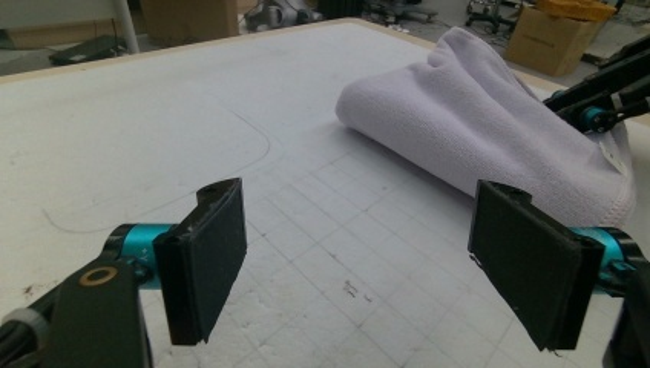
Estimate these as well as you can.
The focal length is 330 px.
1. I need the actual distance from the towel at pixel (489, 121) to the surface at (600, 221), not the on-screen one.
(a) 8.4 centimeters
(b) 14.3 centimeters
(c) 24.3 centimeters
(a) 8.4 centimeters
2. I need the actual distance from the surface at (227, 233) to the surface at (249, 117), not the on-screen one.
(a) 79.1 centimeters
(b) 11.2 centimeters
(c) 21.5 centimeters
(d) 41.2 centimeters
(c) 21.5 centimeters
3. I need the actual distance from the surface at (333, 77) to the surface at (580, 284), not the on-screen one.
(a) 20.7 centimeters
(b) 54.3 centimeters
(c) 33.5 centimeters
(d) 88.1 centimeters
(c) 33.5 centimeters
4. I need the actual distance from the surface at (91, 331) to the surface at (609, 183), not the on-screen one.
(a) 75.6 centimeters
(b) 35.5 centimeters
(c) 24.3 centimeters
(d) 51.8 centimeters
(c) 24.3 centimeters
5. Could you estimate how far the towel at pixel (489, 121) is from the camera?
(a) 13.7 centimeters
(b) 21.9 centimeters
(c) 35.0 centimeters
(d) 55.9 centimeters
(b) 21.9 centimeters
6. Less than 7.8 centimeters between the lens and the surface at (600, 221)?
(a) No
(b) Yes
(a) No
